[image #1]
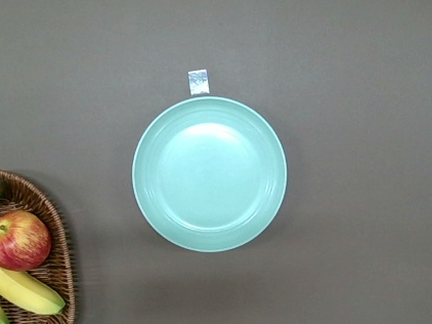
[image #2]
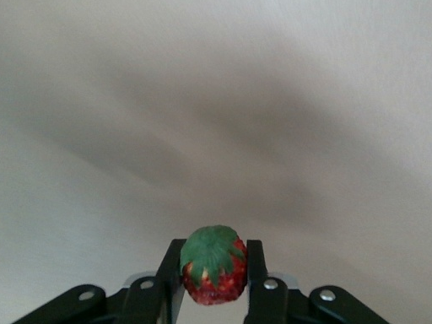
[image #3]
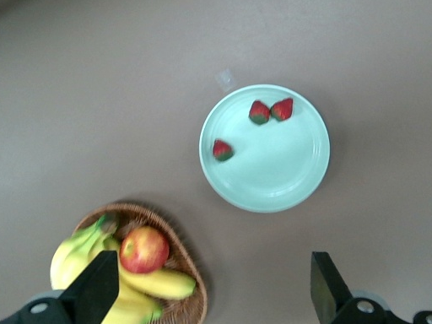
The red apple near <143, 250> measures 79 millimetres across.
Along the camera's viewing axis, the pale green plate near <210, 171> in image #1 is 526 millimetres out.
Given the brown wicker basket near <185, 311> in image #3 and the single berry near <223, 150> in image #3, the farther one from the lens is the brown wicker basket.
